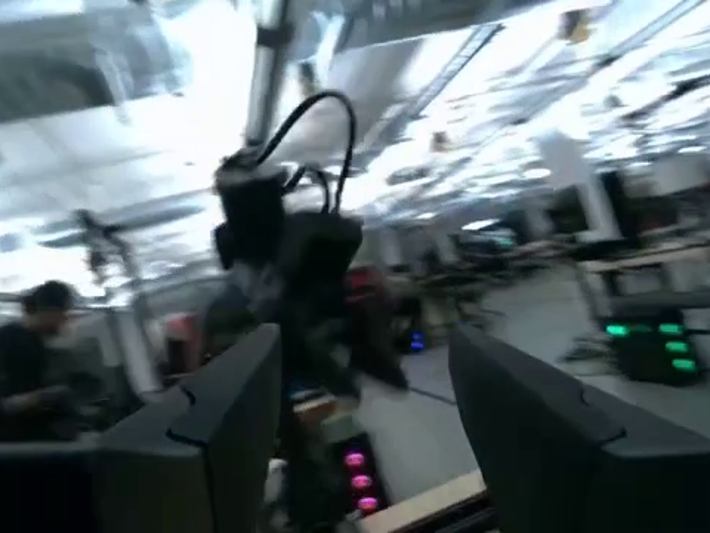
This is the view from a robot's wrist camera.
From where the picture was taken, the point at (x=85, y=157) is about 3.73 metres away.
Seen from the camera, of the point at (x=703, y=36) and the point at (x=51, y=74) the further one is the point at (x=703, y=36).
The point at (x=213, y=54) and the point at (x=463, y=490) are 2.54 metres apart.
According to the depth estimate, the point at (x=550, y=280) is 5.04 metres from the camera.
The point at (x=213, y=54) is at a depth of 2.59 metres.
